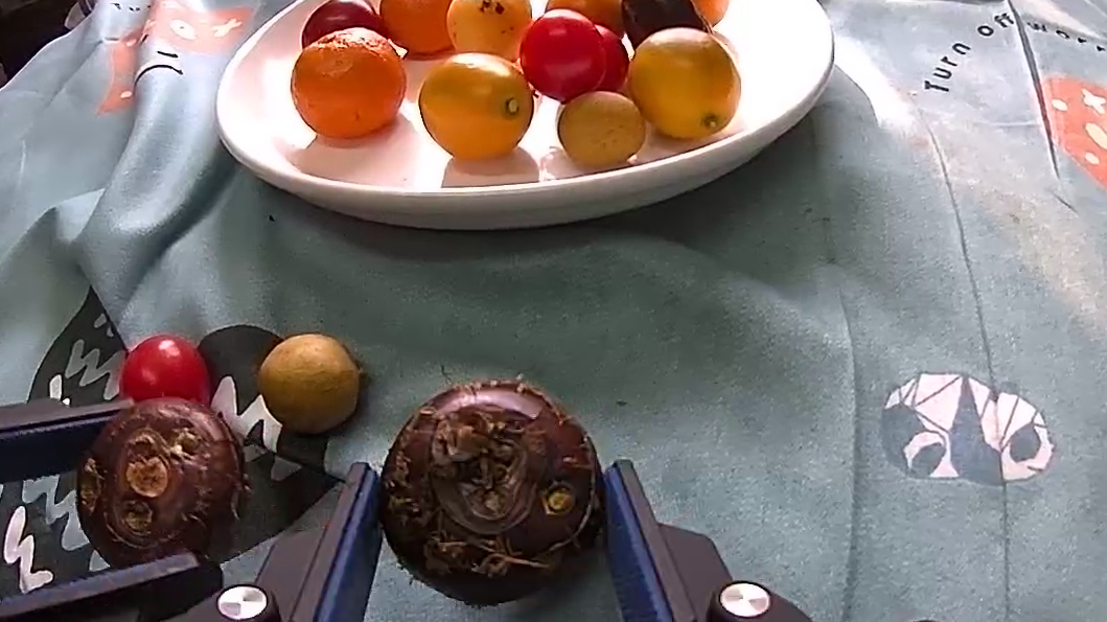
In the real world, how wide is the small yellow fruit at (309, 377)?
26 mm, roughly.

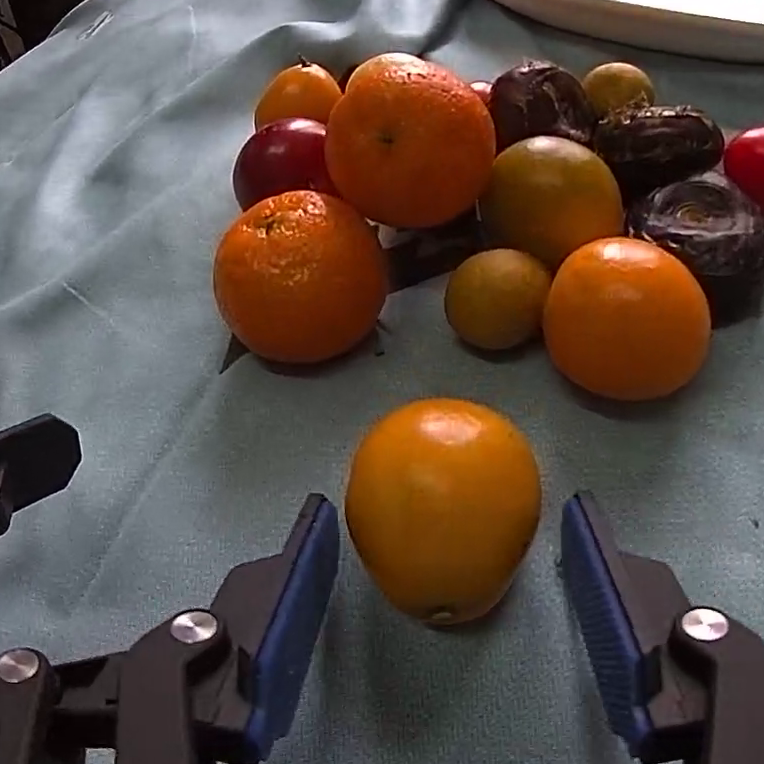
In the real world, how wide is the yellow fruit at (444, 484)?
35 mm, roughly.

